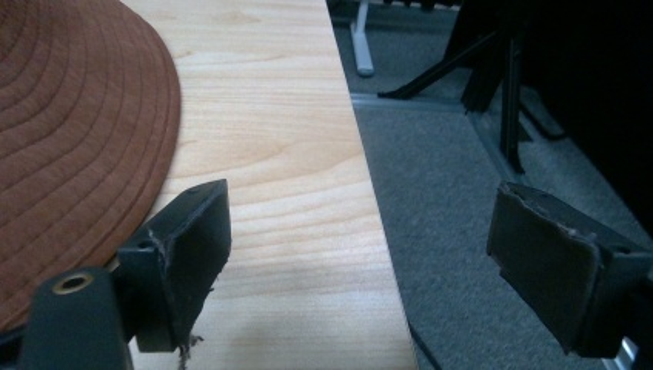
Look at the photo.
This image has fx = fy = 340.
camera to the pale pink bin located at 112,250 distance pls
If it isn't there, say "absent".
absent
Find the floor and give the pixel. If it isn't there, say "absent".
462,191
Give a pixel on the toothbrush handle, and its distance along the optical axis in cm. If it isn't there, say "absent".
absent
